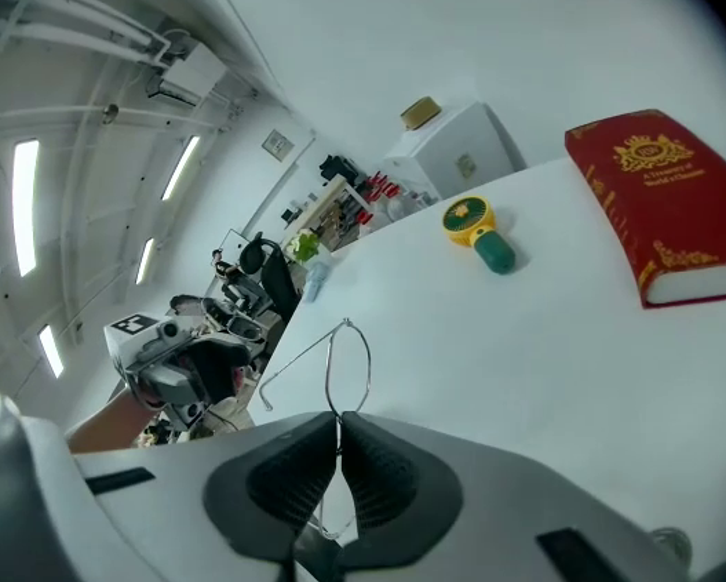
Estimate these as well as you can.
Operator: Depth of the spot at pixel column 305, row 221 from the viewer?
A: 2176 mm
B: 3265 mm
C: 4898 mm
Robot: A
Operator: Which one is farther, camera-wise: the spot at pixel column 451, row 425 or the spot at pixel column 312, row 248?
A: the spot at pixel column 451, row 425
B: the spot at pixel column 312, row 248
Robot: B
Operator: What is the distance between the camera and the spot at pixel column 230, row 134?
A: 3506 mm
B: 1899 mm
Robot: A
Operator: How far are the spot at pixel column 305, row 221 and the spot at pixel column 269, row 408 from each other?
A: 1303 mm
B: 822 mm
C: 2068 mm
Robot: C
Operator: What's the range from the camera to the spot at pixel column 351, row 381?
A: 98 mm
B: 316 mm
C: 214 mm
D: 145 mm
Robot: B
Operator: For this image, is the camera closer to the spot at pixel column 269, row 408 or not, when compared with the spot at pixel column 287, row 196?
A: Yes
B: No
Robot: A
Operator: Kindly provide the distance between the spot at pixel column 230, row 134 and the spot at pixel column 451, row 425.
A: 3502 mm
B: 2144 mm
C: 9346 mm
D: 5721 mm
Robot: D
